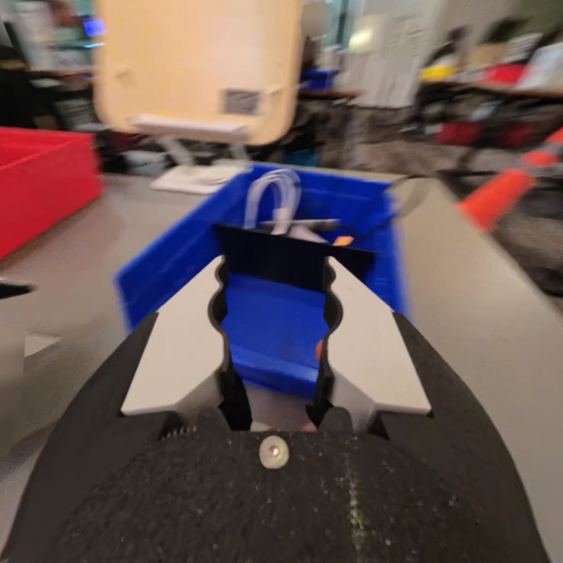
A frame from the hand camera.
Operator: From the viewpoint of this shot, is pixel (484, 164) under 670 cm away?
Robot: Yes.
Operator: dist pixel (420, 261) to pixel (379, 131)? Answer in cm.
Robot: ~463 cm.
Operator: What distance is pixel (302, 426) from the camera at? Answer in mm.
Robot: ~208 mm.
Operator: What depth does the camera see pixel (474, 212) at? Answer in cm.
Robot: ~167 cm.
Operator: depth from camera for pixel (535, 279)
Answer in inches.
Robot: ~55 in.
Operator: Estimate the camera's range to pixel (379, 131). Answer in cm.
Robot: ~408 cm.
